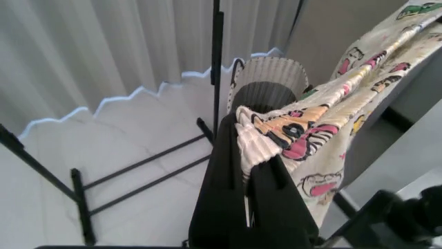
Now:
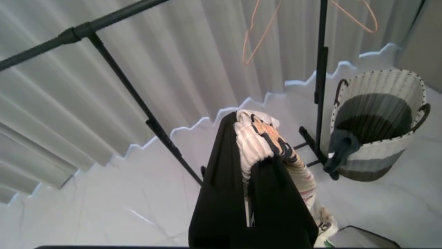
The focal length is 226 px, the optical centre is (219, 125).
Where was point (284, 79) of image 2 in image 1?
[181, 69]
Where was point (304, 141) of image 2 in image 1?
[201, 133]
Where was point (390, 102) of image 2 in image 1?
[279, 91]
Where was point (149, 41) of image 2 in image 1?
out of view
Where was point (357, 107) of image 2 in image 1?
[251, 95]
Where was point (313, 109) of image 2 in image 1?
[209, 99]
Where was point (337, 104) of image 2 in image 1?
[233, 85]
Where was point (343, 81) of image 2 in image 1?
[239, 62]
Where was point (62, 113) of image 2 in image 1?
out of view
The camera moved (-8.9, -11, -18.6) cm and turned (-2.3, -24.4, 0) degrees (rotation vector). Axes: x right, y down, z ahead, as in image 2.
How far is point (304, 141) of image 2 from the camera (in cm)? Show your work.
In image 1: (201, 133)
Lens distortion: small
Without the rotation = (201, 133) rotated by (2.3, 24.4, 0) degrees = (301, 124)
Shift in y = 124 - 141 = -17 px
Pixels from centre = 124 - 125 = -1 px
Depth = (focal length * move down - pixels from centre * move ahead) / shift = (226 * (-11) - (-1) * (-18.6)) / (-17) = (-2486 - 18.6) / (-17) = -2504.6 / (-17) = 147.3 cm
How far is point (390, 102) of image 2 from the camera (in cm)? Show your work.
In image 1: (279, 91)
Lens distortion: small
Without the rotation = (279, 91) rotated by (2.3, 24.4, 0) degrees = (405, 72)
Shift in y = 72 - 102 = -30 px
Pixels from centre = 72 - 125 = -53 px
Depth = (focal length * move down - pixels from centre * move ahead) / shift = (226 * (-11) - (-53) * (-18.6)) / (-30) = (-2486 - 985.8) / (-30) = -3471.8 / (-30) = 115.7 cm
